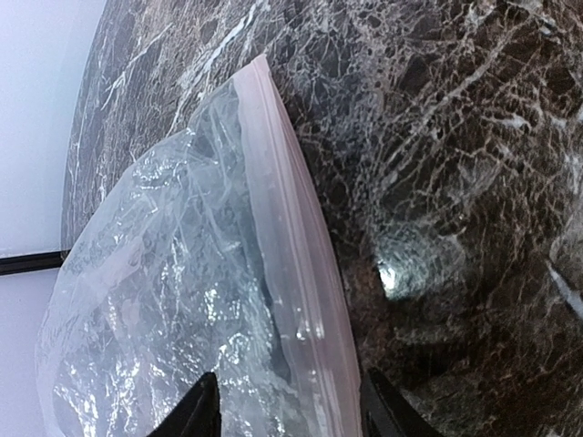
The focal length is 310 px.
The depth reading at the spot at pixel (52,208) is 54.2 cm.
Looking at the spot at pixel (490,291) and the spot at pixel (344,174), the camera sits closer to the spot at pixel (490,291).
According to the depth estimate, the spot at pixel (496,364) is 7.1 cm from the camera.
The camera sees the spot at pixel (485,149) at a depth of 7.2 cm.
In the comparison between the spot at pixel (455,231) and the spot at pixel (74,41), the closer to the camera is the spot at pixel (455,231).
